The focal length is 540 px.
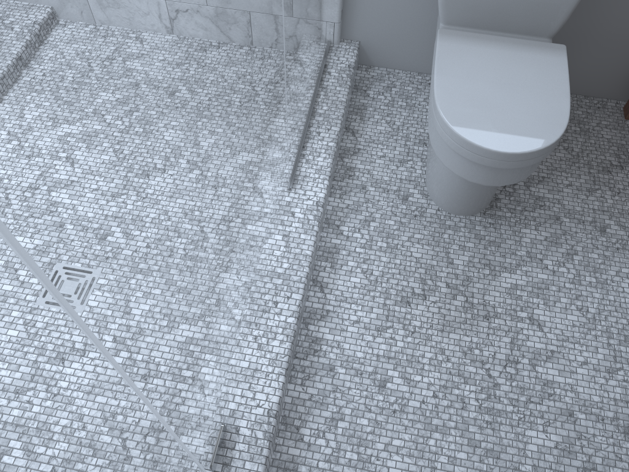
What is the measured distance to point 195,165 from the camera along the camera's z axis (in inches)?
76.6

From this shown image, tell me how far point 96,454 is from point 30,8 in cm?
207

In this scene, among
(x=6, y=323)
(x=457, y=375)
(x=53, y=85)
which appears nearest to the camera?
(x=457, y=375)

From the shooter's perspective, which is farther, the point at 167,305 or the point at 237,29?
the point at 237,29

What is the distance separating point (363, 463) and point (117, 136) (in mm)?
1572

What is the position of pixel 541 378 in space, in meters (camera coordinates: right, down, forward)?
(0.61, 0.38, 1.47)

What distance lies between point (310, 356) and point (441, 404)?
37cm

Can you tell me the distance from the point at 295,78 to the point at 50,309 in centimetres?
138

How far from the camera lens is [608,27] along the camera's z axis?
1.83 metres

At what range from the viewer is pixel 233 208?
1.84 metres

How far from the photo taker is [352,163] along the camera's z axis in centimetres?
187

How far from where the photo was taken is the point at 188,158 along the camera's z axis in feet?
6.48

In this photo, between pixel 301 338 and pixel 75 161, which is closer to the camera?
pixel 301 338

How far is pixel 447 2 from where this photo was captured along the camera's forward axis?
1584mm

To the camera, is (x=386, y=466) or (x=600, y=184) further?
(x=600, y=184)

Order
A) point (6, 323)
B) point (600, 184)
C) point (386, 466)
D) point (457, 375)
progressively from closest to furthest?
point (386, 466) → point (457, 375) → point (600, 184) → point (6, 323)

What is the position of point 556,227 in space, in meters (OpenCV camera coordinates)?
(0.77, -0.03, 1.74)

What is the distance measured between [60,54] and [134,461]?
6.00 ft

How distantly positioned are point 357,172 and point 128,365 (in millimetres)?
989

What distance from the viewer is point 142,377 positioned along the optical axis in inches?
67.9

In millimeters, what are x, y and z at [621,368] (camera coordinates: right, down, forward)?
(839, 362, 1489)

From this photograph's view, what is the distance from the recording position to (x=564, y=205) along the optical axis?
5.87 ft

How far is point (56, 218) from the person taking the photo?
217cm
